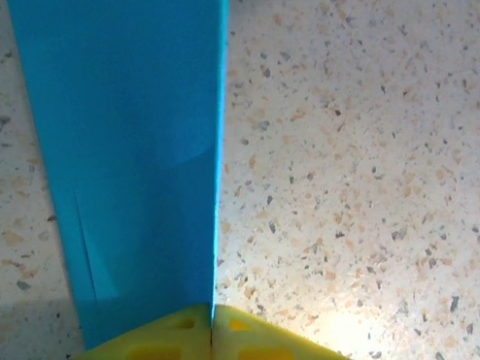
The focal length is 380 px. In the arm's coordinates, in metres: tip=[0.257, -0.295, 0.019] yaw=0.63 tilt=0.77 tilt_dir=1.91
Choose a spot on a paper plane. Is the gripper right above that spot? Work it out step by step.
Paper plane: pixel (128, 131)
Going straight down, the gripper lands at: (203, 324)
Gap right in the image ≈ -0.023 m
Gap up in the image ≈ 0.051 m
Image right, in the arm's axes = (cos(yaw), sin(yaw)) = (cos(0.63), sin(0.63)) = (0.808, 0.589)
Image up, in the arm's axes = (-sin(yaw), cos(yaw)) = (-0.589, 0.808)
Move = gap right · image right + gap up · image up = -0.023 · (0.808, 0.589) + 0.051 · (-0.589, 0.808) = (-0.049, 0.028) m
New position = tip + move = (0.257, -0.295) + (-0.049, 0.028) = (0.208, -0.267) m
Distance to move = √((-0.049)² + 0.028²) = 0.056 m
Lined up (within 0.02 m)? 0.056 ≥ 0.02, so no
